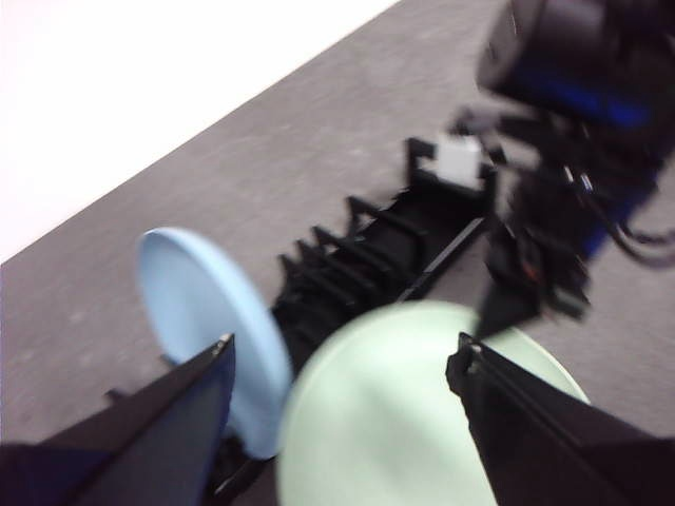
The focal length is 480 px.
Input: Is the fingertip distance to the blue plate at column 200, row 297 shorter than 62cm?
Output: yes
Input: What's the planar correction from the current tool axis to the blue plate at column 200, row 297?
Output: 12.7cm to the left, 11.2cm down
